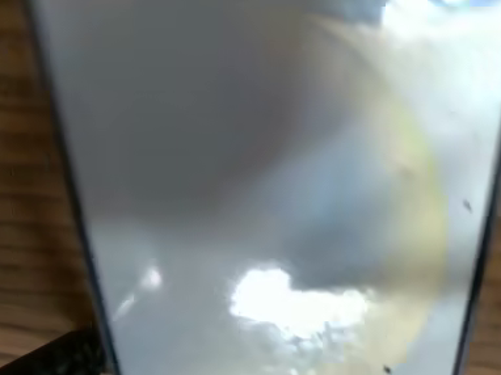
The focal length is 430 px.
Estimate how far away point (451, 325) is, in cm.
9.8
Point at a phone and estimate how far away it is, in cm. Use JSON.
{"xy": [289, 96], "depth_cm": 7.4}
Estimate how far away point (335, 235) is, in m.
0.086
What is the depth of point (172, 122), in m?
0.074
